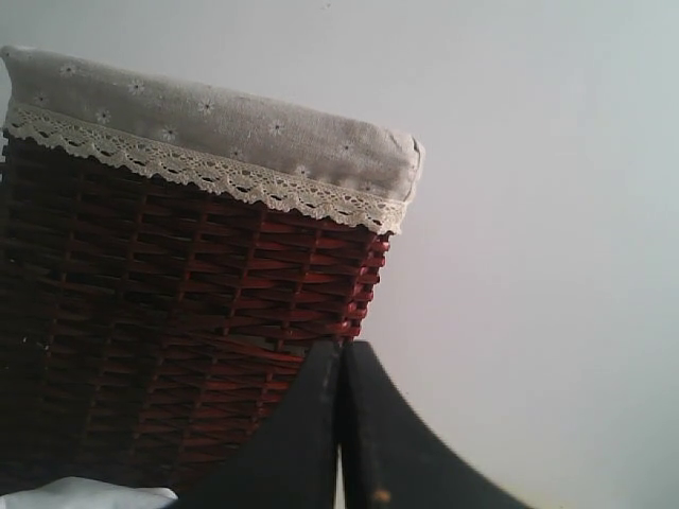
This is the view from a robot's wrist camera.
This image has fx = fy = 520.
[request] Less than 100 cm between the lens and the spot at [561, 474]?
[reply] yes
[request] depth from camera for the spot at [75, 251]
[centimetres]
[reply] Close to 39.5 cm.
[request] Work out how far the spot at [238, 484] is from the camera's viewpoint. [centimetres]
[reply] Its depth is about 6.5 cm.
